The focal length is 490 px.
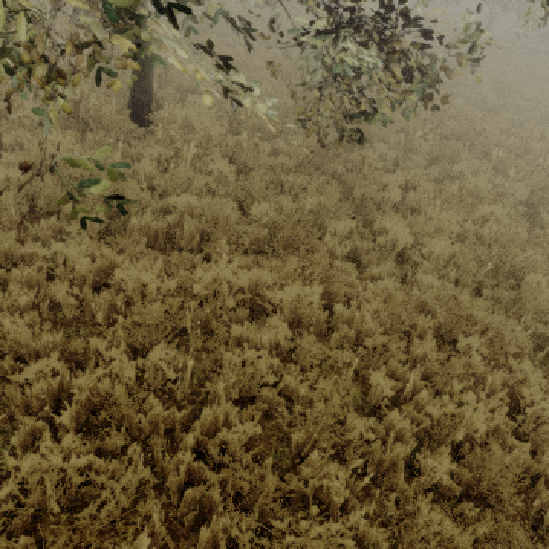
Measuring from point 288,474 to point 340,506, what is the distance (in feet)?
2.03

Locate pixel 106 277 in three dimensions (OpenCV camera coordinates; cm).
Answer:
(-191, 3, 579)

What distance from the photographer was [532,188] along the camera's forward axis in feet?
33.6

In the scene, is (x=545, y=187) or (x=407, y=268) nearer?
(x=407, y=268)

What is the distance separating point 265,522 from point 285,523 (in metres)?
0.41

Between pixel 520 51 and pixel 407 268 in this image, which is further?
pixel 520 51

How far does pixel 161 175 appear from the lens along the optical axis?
780 centimetres

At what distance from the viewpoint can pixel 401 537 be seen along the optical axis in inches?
149

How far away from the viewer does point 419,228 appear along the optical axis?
7434mm

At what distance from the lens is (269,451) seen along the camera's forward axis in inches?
173

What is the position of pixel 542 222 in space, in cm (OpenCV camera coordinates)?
(514, -100, 899)

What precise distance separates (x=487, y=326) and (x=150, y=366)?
12.7 feet

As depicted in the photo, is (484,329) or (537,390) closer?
(537,390)

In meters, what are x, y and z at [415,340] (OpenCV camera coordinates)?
(1.63, 0.75, 5.53)

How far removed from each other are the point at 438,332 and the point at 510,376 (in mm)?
1102

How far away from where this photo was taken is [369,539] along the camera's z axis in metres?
3.86

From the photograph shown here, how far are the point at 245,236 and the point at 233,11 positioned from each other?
1621 cm

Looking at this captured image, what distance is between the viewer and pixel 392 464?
4.33 metres

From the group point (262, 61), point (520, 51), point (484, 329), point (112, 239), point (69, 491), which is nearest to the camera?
point (69, 491)

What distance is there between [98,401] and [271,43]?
14.9 metres

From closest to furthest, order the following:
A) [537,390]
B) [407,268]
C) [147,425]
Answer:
1. [147,425]
2. [537,390]
3. [407,268]

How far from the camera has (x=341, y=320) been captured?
565 centimetres

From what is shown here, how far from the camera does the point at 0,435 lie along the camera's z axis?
13.5 feet
